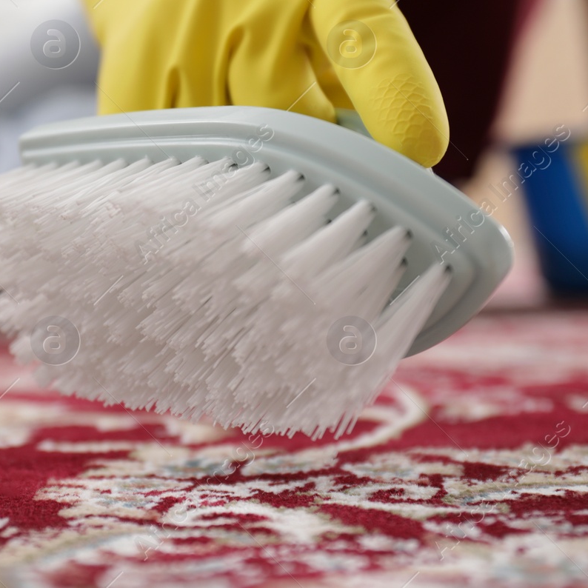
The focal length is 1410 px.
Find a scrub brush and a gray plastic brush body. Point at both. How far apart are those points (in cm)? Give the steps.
Scrub brush: at (224, 262), depth ≈ 35.1 cm
Gray plastic brush body: at (318, 163), depth ≈ 35.6 cm
Offset across the image ≈ 3.4 cm
Depth offset = 35.6 - 35.1 = 0.5 cm
Total distance = √(offset across the image² + depth offset²) = √(3.4² + 0.5²) = 3.4 cm
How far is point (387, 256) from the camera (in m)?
0.350
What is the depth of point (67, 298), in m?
0.401
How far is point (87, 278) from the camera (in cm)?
39.3
